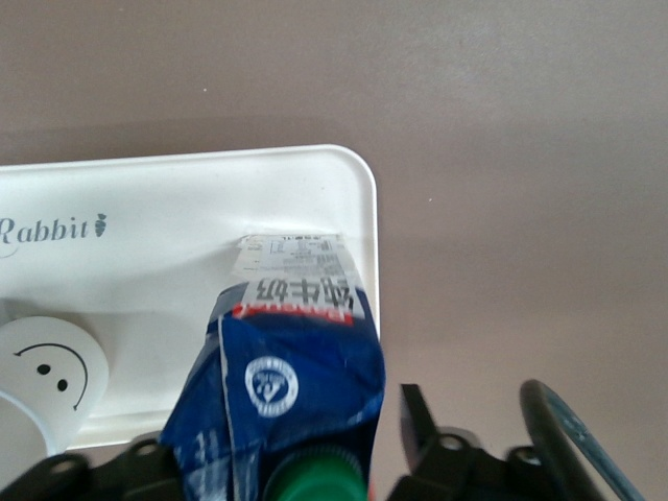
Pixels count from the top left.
gripper advance to level with the white cup at (54, 370) (centimetres) = 9.1
the white cup at (54, 370) offset left or right (centimetres; count right as positive) = -16.8
